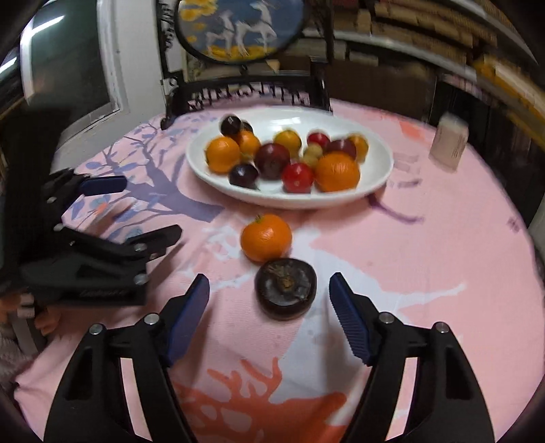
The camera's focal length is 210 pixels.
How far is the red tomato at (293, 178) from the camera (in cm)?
19.0
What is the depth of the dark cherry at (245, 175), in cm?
19.5
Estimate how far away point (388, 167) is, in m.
0.196
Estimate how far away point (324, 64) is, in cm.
35.7
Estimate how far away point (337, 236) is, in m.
0.175
